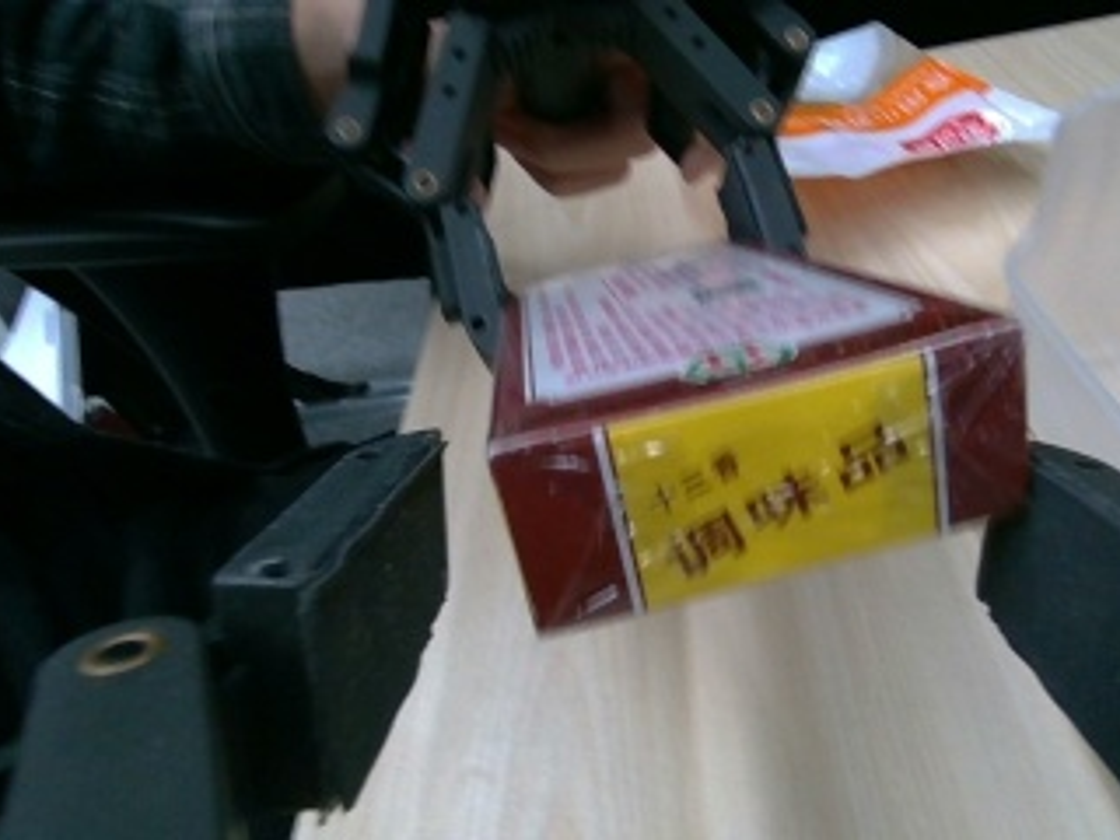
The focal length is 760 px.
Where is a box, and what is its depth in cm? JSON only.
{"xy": [761, 411], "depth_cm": 7.3}
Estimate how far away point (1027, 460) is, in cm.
8.1
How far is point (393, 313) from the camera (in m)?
1.568
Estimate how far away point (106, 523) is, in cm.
33.0
